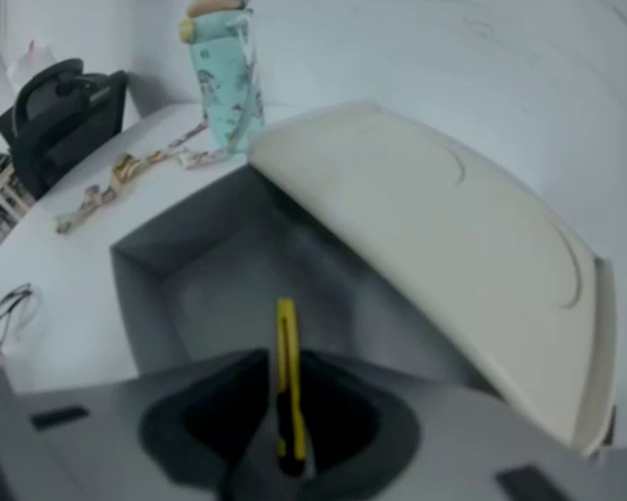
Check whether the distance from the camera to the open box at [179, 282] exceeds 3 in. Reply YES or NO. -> YES
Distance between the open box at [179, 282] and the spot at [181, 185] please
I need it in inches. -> I'd say 6 in.
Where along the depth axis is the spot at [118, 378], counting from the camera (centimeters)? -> Looks like 10 cm.
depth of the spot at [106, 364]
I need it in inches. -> Close to 4 in.
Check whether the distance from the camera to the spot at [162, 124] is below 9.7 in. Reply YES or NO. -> NO
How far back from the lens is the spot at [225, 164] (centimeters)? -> Maybe 25 cm.
